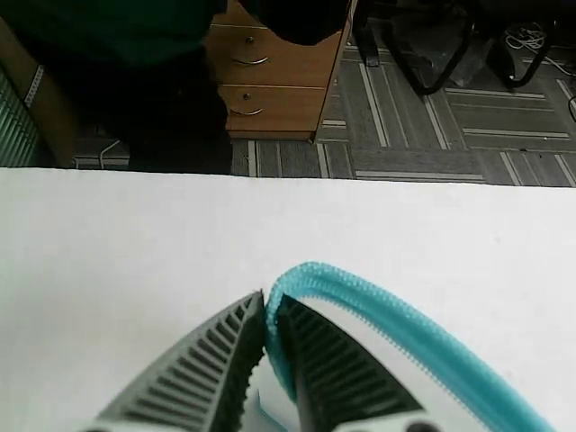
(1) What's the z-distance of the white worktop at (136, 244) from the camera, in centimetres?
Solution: That's 31.2 cm.
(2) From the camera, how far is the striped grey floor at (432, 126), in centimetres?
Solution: 158.8 cm, roughly.
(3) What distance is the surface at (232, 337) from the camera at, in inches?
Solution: 4.3 in from the camera.
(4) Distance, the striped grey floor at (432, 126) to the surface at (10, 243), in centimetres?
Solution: Just about 154.3 cm.
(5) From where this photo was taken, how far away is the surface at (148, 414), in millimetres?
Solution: The camera is 85 mm from the surface at (148, 414).
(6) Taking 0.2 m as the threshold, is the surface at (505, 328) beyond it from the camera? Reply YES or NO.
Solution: YES.
